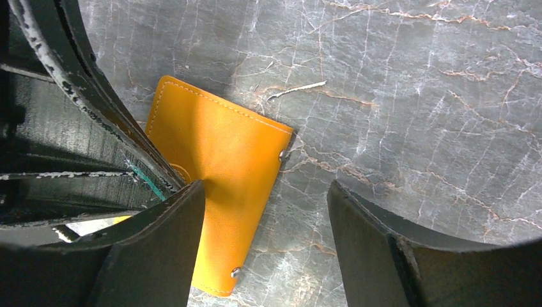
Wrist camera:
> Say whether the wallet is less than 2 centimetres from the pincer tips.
nope
